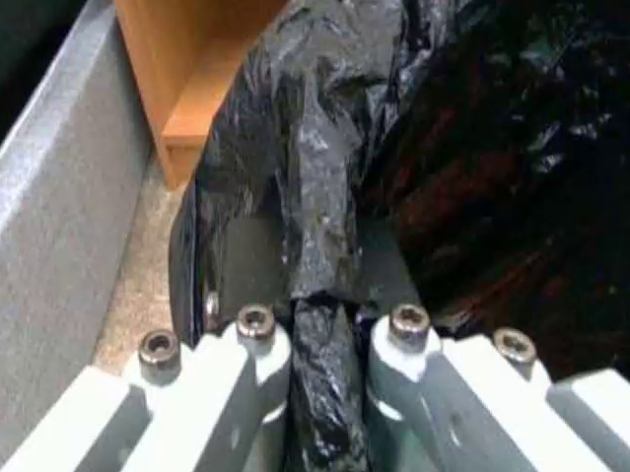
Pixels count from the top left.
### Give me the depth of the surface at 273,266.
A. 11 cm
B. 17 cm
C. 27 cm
A.

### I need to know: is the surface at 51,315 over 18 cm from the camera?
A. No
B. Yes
B.

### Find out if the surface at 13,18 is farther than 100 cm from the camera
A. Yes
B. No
B.

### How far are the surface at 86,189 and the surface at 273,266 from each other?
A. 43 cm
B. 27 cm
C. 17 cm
A.

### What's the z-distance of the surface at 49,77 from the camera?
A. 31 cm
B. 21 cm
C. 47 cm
C.

